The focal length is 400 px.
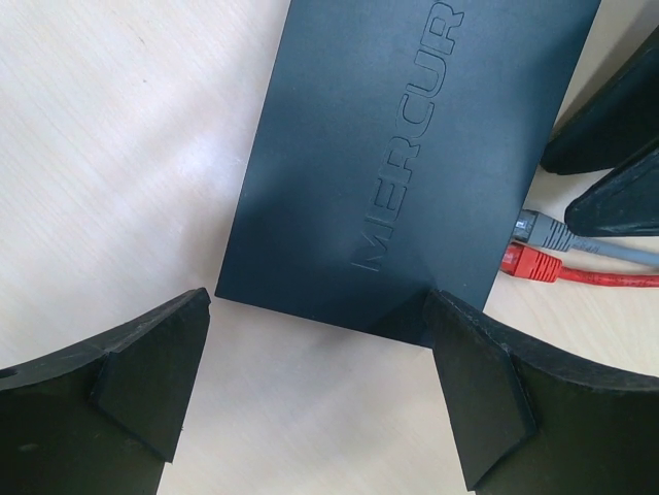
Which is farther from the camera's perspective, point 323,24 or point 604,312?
point 604,312

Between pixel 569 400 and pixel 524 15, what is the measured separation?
0.13 m

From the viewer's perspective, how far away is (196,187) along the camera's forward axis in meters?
0.15

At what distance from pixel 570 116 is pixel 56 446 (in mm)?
197

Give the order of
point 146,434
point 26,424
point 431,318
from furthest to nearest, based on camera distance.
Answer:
point 431,318
point 146,434
point 26,424

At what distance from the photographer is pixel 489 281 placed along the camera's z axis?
0.492 ft

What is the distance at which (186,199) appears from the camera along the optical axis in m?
0.15

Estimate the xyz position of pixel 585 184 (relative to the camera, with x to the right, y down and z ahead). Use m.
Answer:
(0.109, -0.030, 0.172)

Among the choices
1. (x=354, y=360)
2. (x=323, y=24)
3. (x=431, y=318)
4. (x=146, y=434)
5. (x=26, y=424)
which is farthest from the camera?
(x=354, y=360)

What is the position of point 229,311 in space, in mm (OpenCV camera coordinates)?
(-43, 24, 167)

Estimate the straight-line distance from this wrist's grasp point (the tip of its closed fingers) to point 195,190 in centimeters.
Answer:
6.2

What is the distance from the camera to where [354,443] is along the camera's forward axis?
188mm

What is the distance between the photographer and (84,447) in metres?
0.08

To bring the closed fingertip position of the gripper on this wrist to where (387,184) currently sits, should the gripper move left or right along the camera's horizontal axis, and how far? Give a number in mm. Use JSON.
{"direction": "right", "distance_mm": 25}

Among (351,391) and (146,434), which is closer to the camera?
(146,434)

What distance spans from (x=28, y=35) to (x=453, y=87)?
146mm

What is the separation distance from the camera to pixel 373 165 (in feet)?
0.45

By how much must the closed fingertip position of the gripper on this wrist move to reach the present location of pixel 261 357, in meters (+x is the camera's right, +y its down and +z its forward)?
(-0.025, 0.028, 0.024)

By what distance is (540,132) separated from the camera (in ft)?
0.46

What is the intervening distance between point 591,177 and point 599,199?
0.05m

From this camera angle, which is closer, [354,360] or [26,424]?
[26,424]

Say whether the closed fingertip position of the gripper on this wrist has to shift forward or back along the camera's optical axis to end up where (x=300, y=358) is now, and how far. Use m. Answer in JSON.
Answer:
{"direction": "forward", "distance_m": 0.026}

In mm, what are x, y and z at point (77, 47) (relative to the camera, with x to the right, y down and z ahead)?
(-89, -72, 139)

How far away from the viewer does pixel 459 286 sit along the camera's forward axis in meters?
0.15

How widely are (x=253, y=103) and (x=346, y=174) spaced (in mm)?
47

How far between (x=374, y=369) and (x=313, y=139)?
0.10 meters

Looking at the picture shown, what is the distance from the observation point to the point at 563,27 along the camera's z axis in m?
0.13
